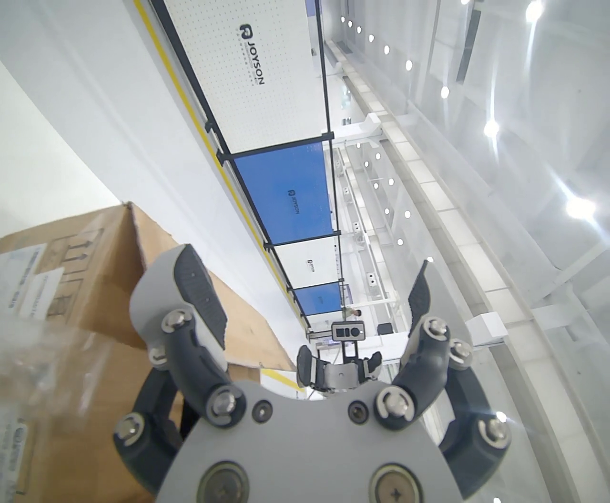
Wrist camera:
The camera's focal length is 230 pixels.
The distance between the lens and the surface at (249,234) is 9.6 feet.
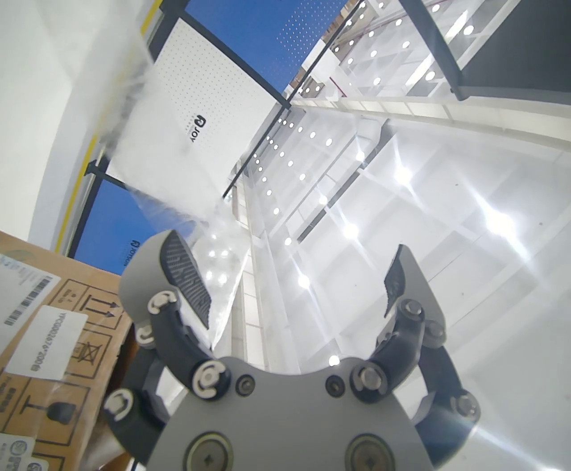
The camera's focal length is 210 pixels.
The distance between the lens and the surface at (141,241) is 7.6 feet.
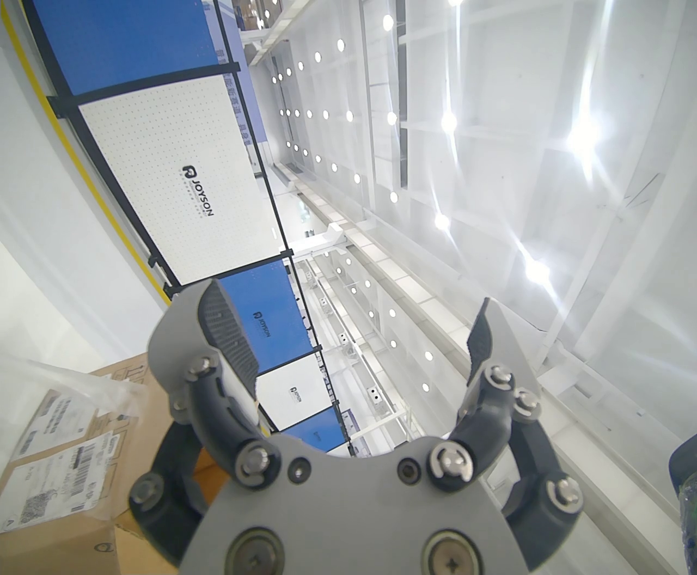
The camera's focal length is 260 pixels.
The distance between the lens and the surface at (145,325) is 5.9 feet.
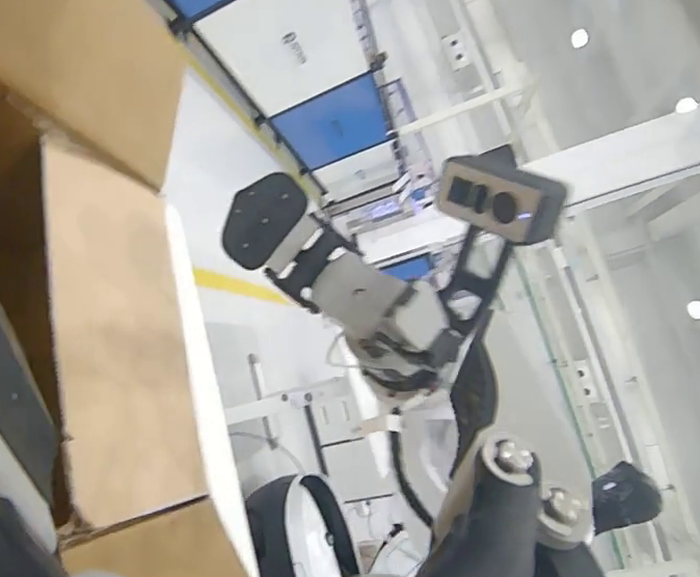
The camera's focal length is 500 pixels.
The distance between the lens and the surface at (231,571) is 1.0 feet.
